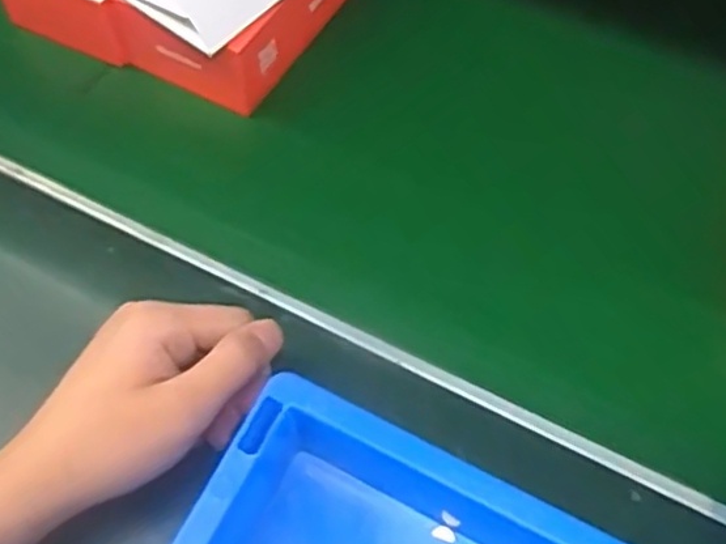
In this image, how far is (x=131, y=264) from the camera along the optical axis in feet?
1.406

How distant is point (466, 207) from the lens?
1.564ft

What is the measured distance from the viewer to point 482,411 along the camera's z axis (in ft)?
1.306

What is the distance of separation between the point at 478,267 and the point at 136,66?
0.792ft

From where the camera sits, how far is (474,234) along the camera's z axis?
476mm

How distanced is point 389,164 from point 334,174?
0.111 feet

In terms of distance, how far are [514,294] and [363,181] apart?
112mm

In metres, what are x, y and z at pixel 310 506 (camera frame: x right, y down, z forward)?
(-0.022, 0.100, 0.351)

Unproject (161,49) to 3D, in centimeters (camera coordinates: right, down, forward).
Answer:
(-11.9, -13.3, 46.8)

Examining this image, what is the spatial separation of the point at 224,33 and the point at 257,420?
0.726 feet

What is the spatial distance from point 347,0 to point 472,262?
20.0 cm

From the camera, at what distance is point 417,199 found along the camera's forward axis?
477 millimetres

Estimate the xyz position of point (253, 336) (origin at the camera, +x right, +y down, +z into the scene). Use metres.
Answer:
(-0.047, 0.027, 0.348)

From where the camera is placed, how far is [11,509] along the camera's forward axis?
31.8 cm

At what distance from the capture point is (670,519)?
14.52 inches

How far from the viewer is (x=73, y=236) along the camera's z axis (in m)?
0.434

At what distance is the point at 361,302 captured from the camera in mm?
475

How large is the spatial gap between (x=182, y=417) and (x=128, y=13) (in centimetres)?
25.1
